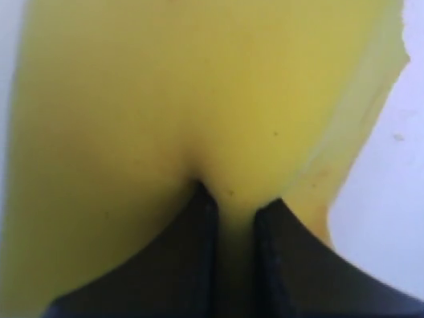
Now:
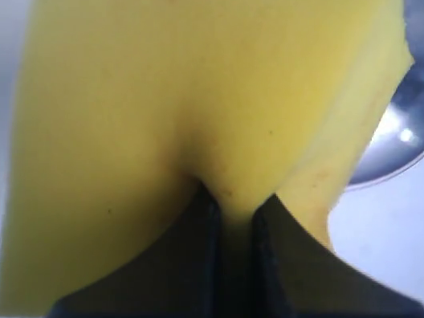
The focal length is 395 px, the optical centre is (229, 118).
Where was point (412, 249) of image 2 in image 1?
out of view
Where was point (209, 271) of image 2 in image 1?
on the gripper
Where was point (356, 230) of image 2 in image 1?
out of view
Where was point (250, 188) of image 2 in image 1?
moved
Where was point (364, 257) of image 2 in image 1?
out of view
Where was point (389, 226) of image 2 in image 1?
out of view
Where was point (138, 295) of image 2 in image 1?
on the gripper
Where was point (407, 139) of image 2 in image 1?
out of view
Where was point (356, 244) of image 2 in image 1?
out of view
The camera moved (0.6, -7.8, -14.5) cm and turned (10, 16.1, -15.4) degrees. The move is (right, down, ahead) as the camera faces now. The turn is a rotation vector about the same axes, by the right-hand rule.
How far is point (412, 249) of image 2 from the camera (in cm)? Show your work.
Same point in image 1: out of view, so can't triangulate
Estimated depth ≈ 33.6 cm
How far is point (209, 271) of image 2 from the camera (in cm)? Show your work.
Same point in image 1: it moves with the camera, so can't triangulate
Estimated depth ≈ 7.0 cm
